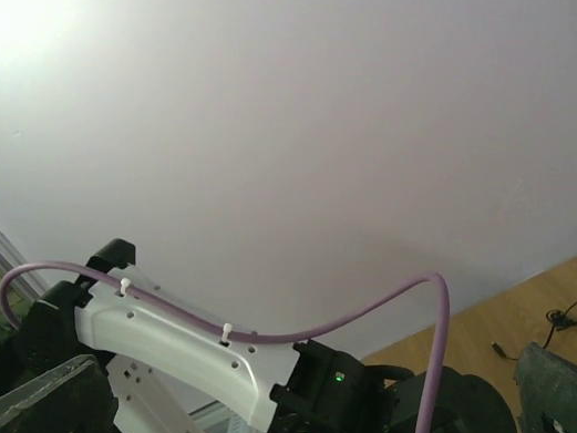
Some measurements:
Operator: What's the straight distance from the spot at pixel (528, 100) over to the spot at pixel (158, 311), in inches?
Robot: Roughly 23.6 inches
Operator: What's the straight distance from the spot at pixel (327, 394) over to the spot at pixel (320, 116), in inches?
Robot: Roughly 17.1 inches
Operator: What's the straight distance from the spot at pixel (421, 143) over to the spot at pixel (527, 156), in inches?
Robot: Roughly 6.9 inches
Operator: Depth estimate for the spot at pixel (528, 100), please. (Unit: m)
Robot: Roughly 0.636 metres
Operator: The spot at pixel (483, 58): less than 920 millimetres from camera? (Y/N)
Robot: Y
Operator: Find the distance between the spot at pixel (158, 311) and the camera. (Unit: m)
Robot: Roughly 0.367 metres
